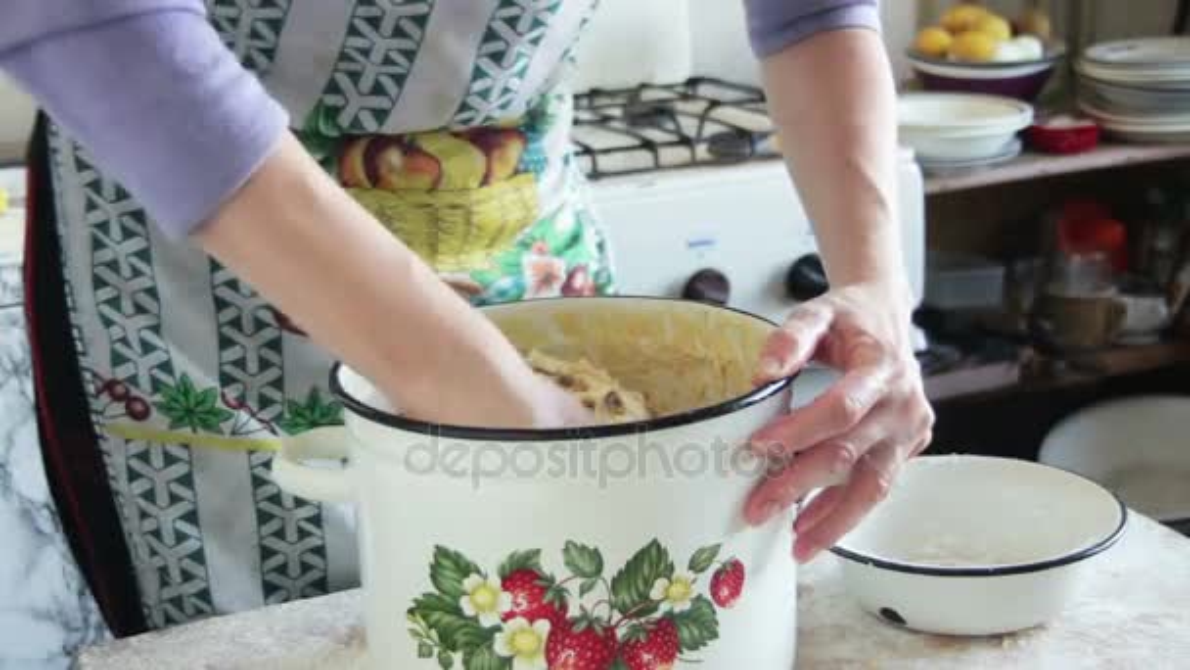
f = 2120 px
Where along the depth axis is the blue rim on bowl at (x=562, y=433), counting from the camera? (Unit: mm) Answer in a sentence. The blue rim on bowl at (x=562, y=433) appears at a camera distance of 1043 mm.
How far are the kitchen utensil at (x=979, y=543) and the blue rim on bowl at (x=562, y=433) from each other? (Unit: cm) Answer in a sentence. The actual distance between the kitchen utensil at (x=979, y=543) and the blue rim on bowl at (x=562, y=433) is close to 40.8 cm.
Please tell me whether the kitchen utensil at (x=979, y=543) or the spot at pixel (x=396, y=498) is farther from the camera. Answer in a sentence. Looking at the kitchen utensil at (x=979, y=543) and the spot at pixel (x=396, y=498), the one further back is the kitchen utensil at (x=979, y=543).
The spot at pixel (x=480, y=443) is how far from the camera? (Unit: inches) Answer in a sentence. The spot at pixel (x=480, y=443) sits 41.3 in from the camera.
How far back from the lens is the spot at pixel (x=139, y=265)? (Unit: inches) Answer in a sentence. From where the picture was taken, the spot at pixel (x=139, y=265) is about 57.0 in away.
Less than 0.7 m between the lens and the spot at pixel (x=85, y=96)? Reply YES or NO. NO
